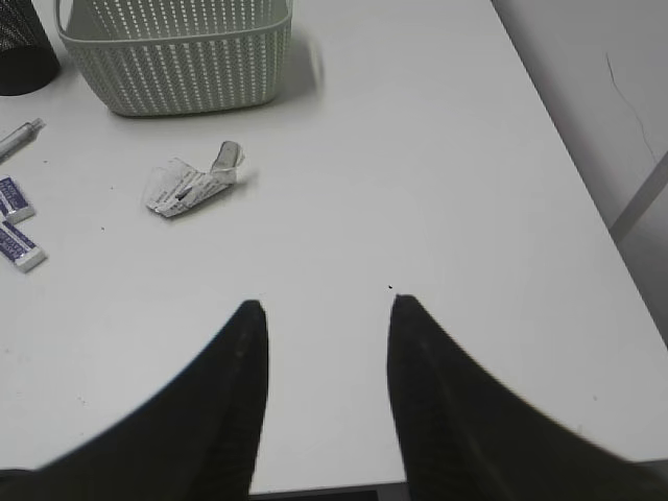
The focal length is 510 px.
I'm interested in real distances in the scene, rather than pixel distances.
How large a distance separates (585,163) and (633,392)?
25.1 cm

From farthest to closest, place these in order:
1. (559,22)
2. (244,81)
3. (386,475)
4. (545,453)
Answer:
(559,22) > (244,81) > (386,475) > (545,453)

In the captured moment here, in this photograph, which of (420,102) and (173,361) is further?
(420,102)

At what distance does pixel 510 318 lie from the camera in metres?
0.376

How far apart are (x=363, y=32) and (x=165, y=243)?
35.7 centimetres

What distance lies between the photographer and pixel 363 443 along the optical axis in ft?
1.054

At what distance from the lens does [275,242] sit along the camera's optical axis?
41.4 cm

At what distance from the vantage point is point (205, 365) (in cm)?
8.7

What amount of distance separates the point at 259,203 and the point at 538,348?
9.71 inches

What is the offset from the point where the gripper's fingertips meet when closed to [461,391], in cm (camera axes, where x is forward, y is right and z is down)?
(-4.1, 2.1, 0.0)

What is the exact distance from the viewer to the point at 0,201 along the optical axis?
42.2cm

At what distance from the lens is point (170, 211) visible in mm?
426

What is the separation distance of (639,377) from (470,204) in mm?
178

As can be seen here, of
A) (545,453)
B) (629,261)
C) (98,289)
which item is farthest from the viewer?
(629,261)

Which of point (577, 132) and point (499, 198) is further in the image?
point (577, 132)

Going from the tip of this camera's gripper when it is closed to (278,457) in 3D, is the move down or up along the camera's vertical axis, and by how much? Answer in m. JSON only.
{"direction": "down", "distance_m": 0.113}

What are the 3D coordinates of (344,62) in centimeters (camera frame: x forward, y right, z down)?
(57.2, 1.0, -18.9)

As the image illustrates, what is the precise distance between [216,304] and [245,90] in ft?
0.733

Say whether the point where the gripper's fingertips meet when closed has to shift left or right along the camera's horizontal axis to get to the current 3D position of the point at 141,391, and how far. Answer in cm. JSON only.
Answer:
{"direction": "left", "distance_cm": 12.7}

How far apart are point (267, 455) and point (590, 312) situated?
25.0 cm

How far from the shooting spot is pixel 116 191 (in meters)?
0.446

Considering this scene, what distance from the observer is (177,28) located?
0.575 m

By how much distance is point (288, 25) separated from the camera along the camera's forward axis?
0.468m

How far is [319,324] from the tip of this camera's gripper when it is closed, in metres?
0.253

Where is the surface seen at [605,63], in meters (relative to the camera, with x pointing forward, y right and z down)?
(0.510, 0.266, -0.167)

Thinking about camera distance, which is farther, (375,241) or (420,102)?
(420,102)

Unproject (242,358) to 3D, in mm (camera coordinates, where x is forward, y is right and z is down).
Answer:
(89, -16, 22)
